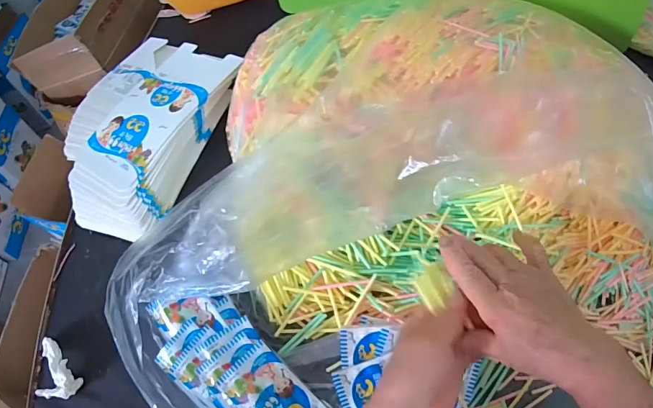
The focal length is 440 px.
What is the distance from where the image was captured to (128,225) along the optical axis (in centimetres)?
53.9

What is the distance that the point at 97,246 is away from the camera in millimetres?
554

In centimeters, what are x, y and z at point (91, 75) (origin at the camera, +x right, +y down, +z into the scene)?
(-54.8, -33.2, 91.3)

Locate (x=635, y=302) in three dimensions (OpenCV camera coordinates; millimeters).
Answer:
(339, 90, 389)

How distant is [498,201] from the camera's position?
46.8 centimetres

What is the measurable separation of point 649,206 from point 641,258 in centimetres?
5.9

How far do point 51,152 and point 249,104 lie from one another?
708mm

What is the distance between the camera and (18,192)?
920 mm

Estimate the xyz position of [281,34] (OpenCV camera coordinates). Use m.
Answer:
(-0.055, -0.211, 0.515)

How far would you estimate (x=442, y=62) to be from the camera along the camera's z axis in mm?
465

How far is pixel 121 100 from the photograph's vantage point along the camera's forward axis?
635mm

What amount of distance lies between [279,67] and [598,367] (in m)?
0.433

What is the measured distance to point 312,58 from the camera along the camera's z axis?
0.487 meters

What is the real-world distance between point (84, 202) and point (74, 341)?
19.6cm

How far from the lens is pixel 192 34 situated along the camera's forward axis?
2.545 ft

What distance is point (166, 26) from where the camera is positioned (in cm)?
80.4
